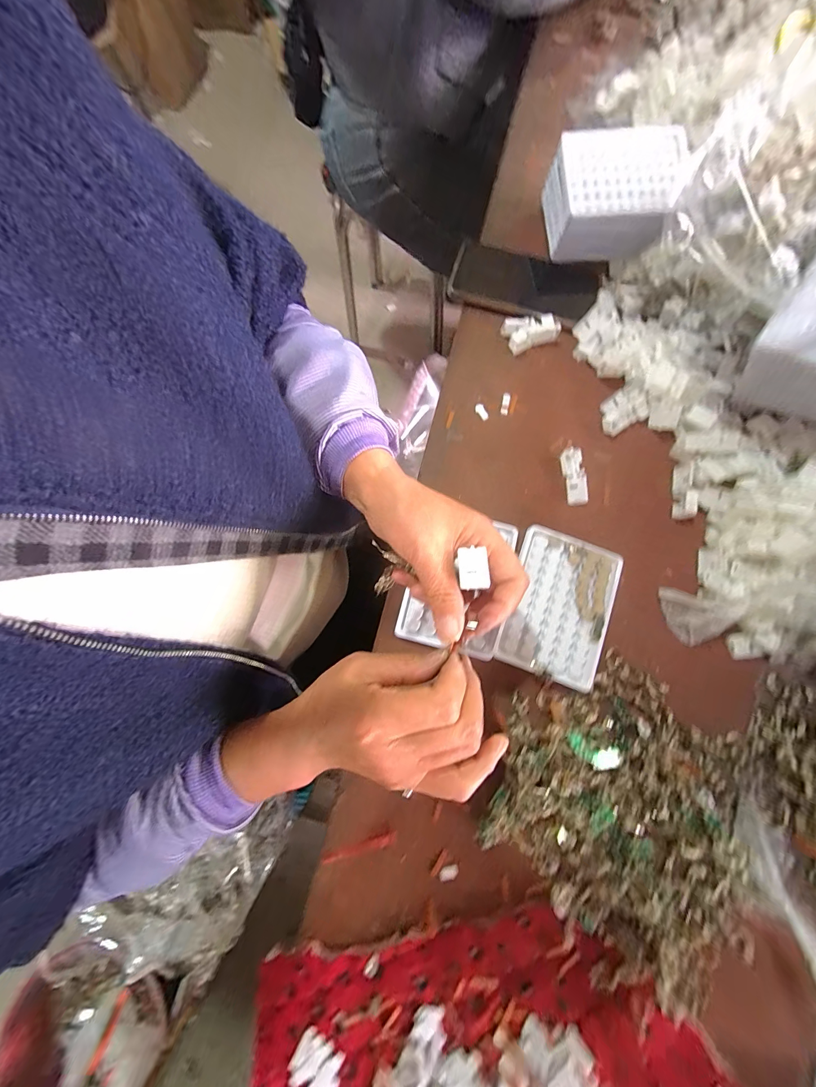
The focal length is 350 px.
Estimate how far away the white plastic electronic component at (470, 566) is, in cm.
23.4
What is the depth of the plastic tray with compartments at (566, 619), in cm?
33.3
